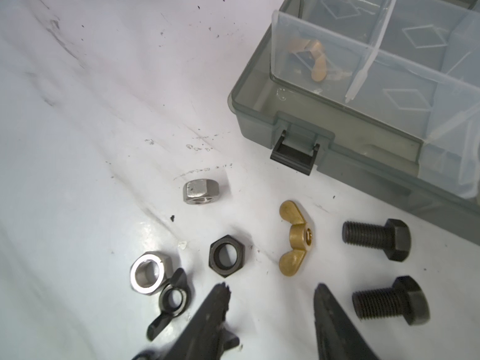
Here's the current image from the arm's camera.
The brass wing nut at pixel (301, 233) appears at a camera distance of 5.6 inches.
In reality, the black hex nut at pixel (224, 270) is 1.0 inches wide.
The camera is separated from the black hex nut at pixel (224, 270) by 5.5 inches.
